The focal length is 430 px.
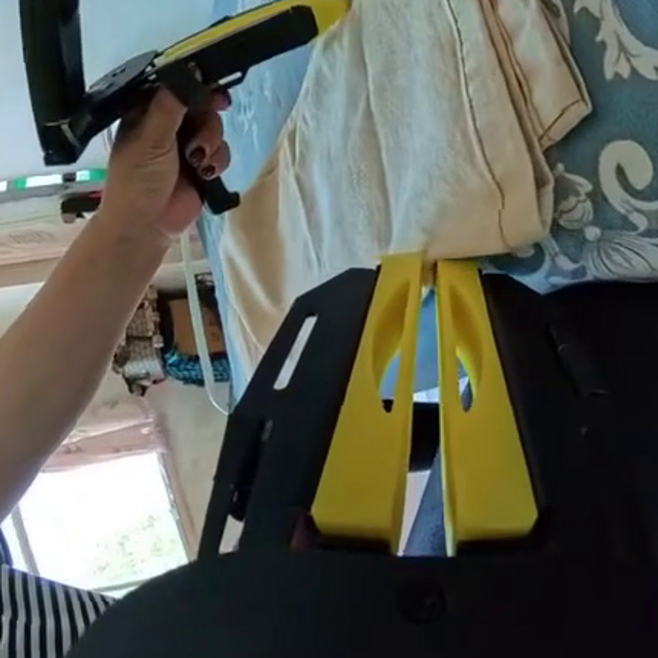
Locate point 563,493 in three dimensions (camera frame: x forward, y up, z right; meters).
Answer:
(0.060, -0.028, 0.036)

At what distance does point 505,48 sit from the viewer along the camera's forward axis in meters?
0.130

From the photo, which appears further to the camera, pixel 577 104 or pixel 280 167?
pixel 280 167

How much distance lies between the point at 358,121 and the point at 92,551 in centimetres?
431.4

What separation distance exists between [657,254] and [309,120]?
1.054 feet

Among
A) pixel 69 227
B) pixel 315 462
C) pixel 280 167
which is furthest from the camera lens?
pixel 69 227

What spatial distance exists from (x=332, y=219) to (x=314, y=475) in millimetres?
296

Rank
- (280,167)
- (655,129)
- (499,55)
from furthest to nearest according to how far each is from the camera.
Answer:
(280,167) → (499,55) → (655,129)

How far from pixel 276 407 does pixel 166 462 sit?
3.813 m

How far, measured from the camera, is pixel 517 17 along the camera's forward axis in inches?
4.80

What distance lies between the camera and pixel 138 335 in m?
2.761

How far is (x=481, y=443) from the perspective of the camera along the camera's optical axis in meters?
0.070

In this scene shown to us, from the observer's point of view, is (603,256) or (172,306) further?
(172,306)

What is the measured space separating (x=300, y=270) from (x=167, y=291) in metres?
2.770

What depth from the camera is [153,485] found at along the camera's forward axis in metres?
3.526

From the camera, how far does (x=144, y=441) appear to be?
340.0cm

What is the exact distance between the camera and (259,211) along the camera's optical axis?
526 millimetres

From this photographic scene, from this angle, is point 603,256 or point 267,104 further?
point 267,104

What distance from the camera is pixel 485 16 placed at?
5.34 inches

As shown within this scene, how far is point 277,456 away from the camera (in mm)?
74

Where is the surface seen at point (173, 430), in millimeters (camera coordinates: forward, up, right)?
(3495, -847, -1303)

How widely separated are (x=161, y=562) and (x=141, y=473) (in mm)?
836

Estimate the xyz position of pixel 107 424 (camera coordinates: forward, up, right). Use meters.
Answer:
(3.293, -0.789, -1.802)
